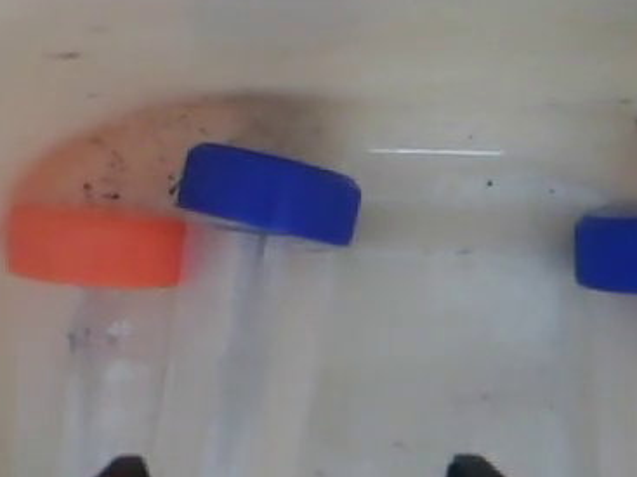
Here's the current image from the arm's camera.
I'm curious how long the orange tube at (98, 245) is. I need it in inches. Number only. 1.4
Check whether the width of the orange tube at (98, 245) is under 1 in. yes
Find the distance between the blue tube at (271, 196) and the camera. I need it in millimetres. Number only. 154
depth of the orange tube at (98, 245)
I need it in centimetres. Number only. 15.9
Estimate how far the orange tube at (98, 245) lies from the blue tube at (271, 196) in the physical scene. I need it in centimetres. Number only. 3.4
